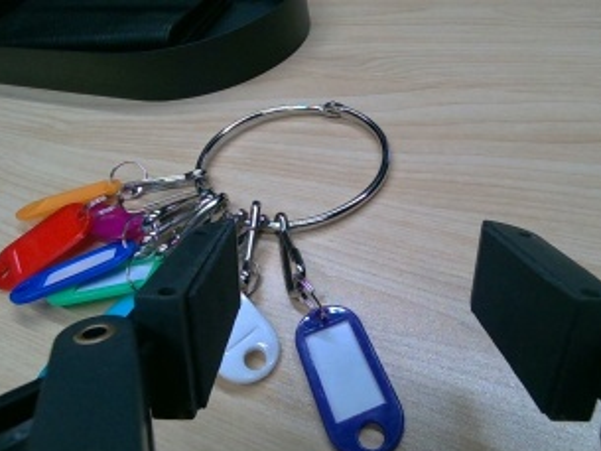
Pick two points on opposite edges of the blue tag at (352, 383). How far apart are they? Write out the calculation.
Physical size ≈ 2.1 cm
Opposite edges: (315, 397), (383, 372)
Size in the image = √((383 - 315)² + (397 - 372)²) = 72 px
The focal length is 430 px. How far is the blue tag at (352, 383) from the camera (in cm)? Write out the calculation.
Distance from the camera = focal length · physical size / size in the image = 430 · 2.1 / 72 = 12.5 cm
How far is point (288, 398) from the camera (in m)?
0.124
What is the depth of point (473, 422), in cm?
11.3
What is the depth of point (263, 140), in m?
0.211
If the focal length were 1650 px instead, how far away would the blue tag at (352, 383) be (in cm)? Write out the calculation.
Distance from the camera = focal length · physical size / size in the image = 1650 · 2.1 / 72 = 48.1 cm
